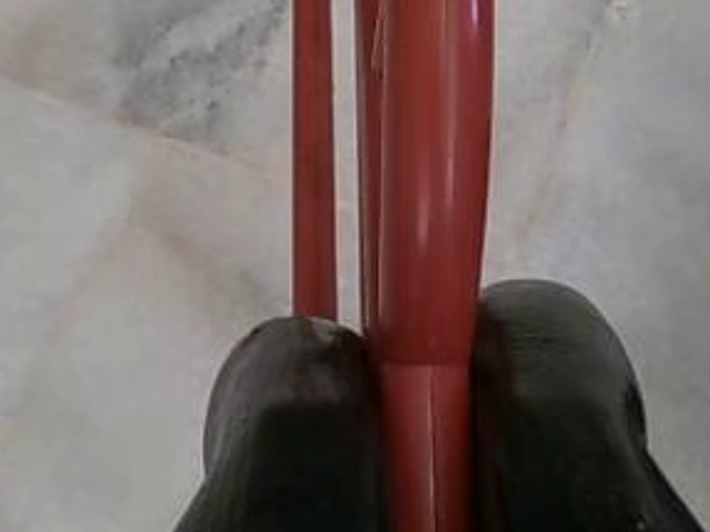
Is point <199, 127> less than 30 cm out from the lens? no
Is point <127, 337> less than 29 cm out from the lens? no
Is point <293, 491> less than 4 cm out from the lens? no
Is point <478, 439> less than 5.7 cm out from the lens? no
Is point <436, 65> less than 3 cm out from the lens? no
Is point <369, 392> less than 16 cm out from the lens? yes
